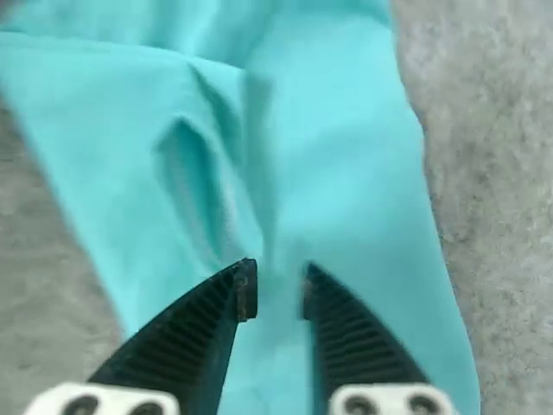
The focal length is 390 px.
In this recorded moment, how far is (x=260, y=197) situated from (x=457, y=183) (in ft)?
0.283

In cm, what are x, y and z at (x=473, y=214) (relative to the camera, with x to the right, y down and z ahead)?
(8.4, 0.3, 17.5)

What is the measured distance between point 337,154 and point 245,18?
0.196 ft

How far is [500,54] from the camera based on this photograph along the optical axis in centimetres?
15.7

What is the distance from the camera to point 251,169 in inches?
6.05

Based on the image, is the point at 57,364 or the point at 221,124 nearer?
the point at 221,124

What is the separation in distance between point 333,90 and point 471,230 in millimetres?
90

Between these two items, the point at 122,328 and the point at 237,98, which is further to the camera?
the point at 122,328

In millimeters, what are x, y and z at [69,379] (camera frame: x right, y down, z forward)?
(-96, 76, 173)

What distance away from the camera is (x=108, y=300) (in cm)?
16.4

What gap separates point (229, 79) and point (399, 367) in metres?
0.112

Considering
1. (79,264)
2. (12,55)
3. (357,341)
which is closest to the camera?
(357,341)

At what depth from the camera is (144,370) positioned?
0.083 metres

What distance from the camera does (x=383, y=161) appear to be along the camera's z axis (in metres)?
0.156

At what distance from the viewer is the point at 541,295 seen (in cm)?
19.1

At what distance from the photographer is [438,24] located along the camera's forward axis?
15.1cm

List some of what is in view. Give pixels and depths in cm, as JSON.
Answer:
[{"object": "teal cloth", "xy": [329, 130], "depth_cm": 15.1}]

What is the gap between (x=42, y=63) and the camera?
0.137 meters
